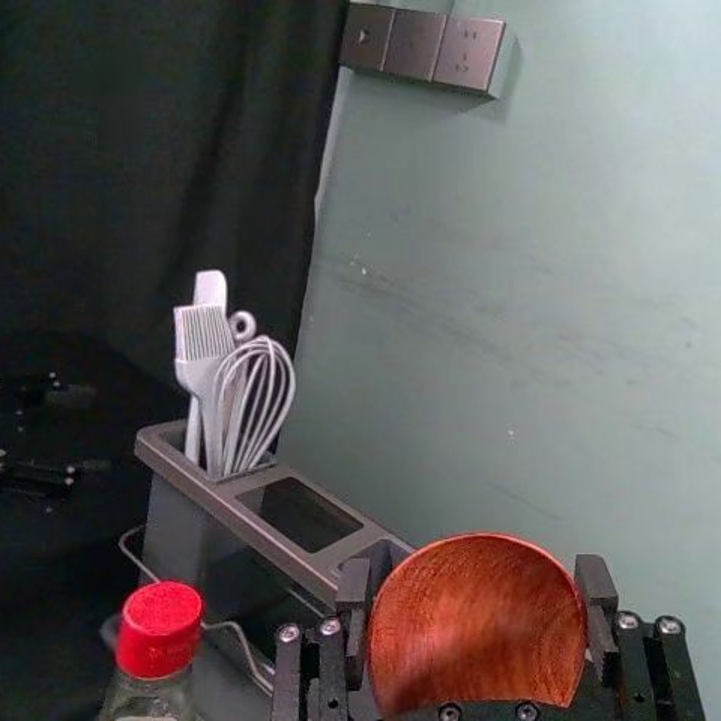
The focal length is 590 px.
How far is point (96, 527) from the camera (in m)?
0.494
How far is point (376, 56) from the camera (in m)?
0.844
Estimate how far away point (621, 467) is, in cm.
78.5
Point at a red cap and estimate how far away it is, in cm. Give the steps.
Pixel: (161, 615)
Edge pixels: (120, 624), (199, 636)
Span in the image = √((199 - 120)² + (636 - 624)²) = 80 px
True span ≈ 3.0 cm
Depth = focal length · true span / span in the image = 590 · 3.0 / 80 = 22.1 cm
